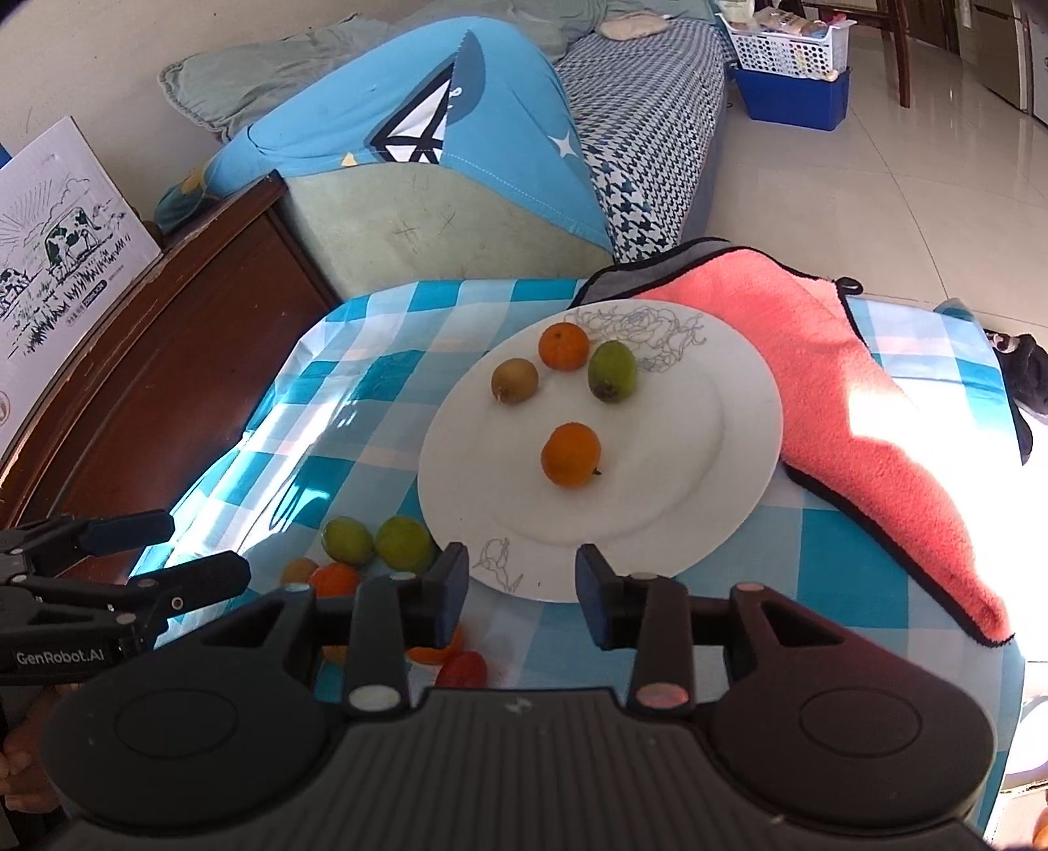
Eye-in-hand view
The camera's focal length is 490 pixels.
- In terms of distance to the camera, which is greater: the green fruit at (612, 369) or the pink towel at (883, 406)?
- the green fruit
- Planning a pinch grasp: is the green fruit at (612, 369) narrower than the 4.9 centimetres finger gap? Write 1 for yes and 0 for no.
- 1
- Estimate the true distance between the white plate at (628, 484) and the pink towel at (883, 406).
- 13.4 centimetres
